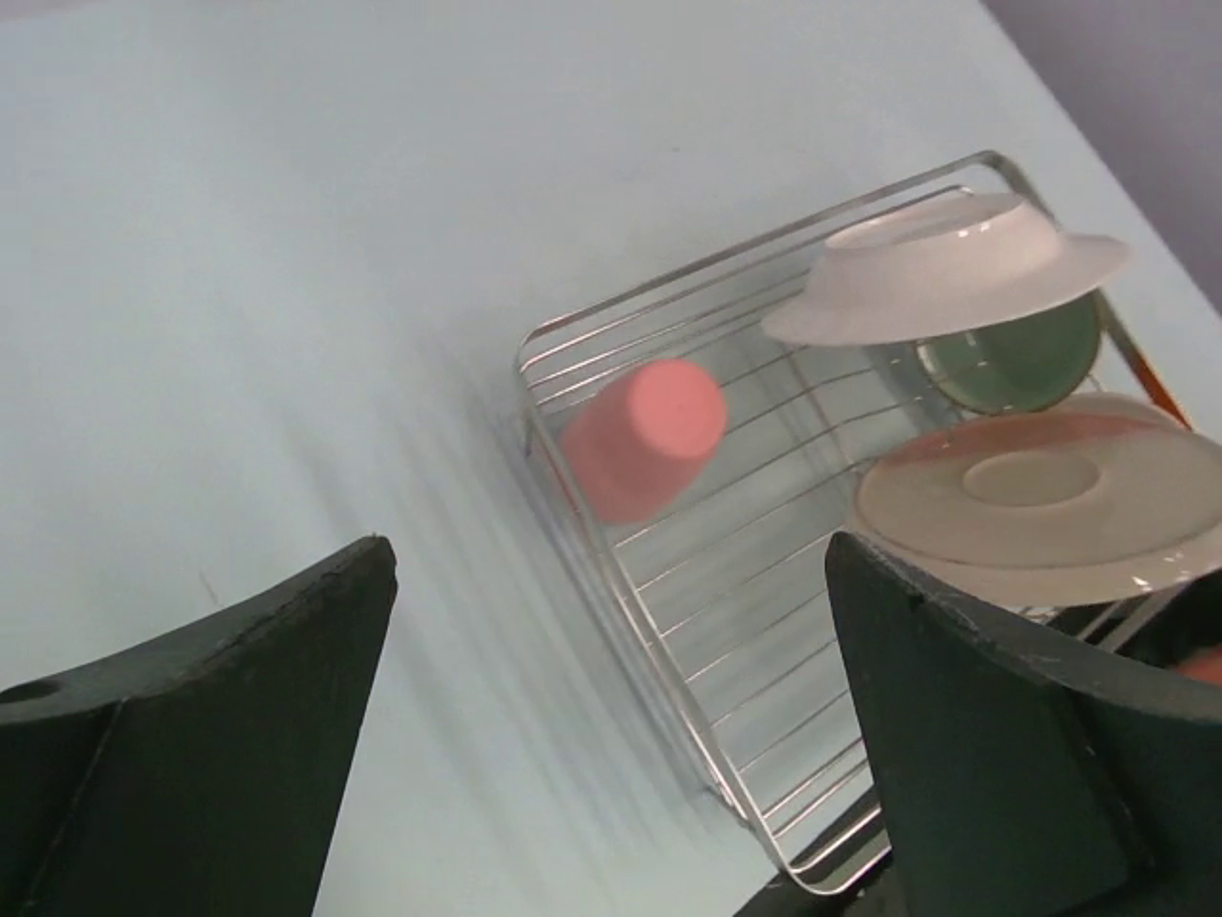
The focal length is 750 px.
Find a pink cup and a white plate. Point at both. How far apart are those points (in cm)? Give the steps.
Pink cup: pixel (638, 444), depth: about 35.9 cm
White plate: pixel (944, 266), depth: about 39.1 cm
Gap in the image plane: about 18.7 cm
Depth gap = 39.1 - 35.9 = 3.2 cm
Distance = sqrt(gap in the image plane^2 + depth gap^2) = sqrt(18.7^2 + 3.2^2) = 19.0 cm
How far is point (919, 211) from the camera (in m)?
0.479
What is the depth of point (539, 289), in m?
0.507
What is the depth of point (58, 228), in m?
0.429
